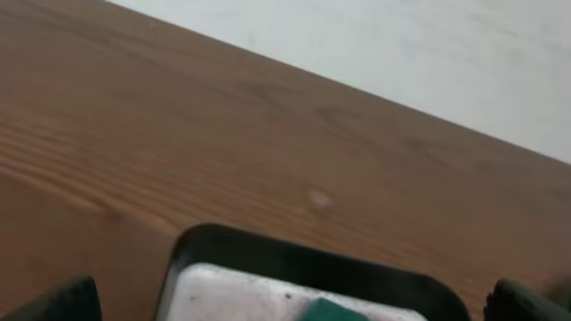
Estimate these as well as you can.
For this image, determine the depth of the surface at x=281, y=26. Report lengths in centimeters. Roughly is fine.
57cm.

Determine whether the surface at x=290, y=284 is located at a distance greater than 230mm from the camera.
Yes.

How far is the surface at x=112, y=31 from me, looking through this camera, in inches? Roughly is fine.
20in.

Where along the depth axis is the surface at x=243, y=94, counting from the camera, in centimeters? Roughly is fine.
50cm.

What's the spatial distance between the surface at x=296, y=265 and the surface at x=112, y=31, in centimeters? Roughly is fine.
37cm.

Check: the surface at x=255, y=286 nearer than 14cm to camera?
No.

